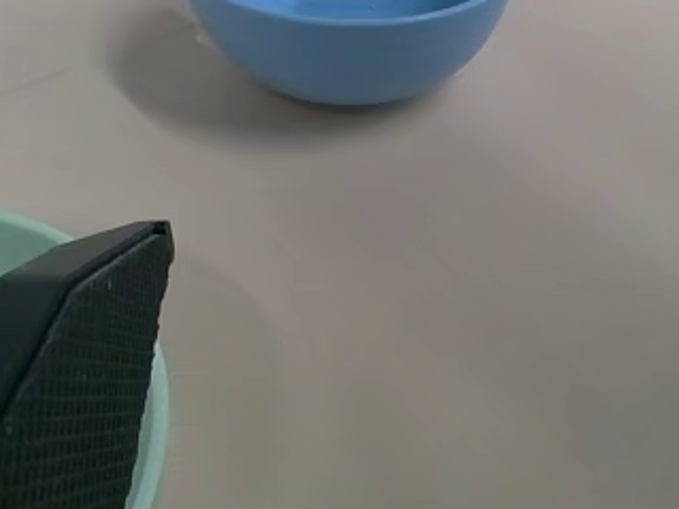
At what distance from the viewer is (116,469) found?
3.36 inches

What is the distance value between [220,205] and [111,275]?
0.632 feet

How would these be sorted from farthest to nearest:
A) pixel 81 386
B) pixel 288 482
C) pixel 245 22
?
pixel 245 22
pixel 288 482
pixel 81 386

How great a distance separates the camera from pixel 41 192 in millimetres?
280

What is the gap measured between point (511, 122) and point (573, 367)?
11.1 cm

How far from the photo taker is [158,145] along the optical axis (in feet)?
0.970

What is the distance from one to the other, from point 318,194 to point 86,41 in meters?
0.135

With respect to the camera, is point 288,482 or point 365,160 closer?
point 288,482

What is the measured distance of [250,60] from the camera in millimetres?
293

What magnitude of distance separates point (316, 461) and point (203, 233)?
87 millimetres

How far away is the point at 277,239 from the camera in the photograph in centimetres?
26.3

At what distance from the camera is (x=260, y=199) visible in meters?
0.275

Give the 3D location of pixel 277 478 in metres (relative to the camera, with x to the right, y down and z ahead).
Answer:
(-0.015, 0.053, 0.207)

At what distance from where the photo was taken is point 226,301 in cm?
24.6

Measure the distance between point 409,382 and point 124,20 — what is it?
215 mm

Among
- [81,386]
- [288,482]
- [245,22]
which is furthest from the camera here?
[245,22]

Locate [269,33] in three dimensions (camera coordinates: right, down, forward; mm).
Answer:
(-23, -73, 273)

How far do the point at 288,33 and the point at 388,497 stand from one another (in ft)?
0.485

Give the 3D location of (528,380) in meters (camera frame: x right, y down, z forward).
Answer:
(0.050, 0.033, 0.224)

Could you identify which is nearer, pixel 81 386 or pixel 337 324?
pixel 81 386

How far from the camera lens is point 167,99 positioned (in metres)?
0.315

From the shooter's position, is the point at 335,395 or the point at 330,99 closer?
the point at 335,395

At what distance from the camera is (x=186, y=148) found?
0.966 ft
